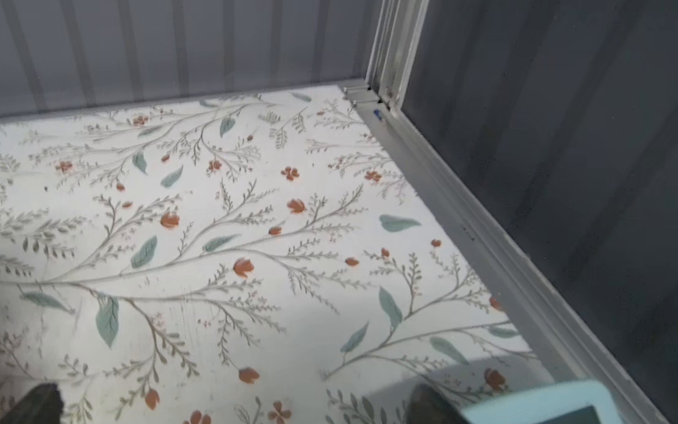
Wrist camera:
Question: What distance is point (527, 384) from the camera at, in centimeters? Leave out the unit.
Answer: 28.3

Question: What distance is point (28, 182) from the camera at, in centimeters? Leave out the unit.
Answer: 31.3

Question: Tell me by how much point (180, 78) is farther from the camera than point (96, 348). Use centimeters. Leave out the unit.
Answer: 21.6

